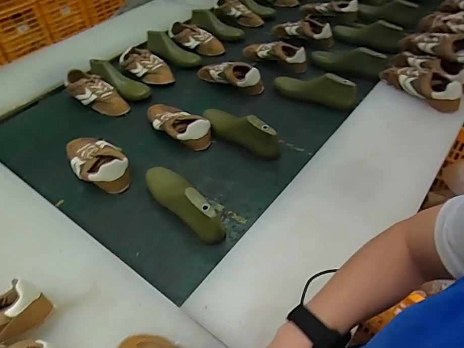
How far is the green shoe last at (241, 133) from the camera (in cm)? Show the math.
Opposite edges: (202, 113), (280, 150)
Real size ≈ 22.4 cm
Size in the image = √((280 − 202)² + (150 − 113)²) = 86 px
Focal length ≈ 350 px
Depth = focal length × real size ÷ size in the image = 350 × 22.4 ÷ 86 = 91.2 cm
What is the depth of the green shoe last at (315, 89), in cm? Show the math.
Opposite edges: (275, 77), (356, 97)
Real size ≈ 25.1 cm
Size in the image = √((356 − 275)² + (97 − 77)²) = 83 px
Depth = focal length × real size ÷ size in the image = 350 × 25.1 ÷ 83 = 105.8 cm
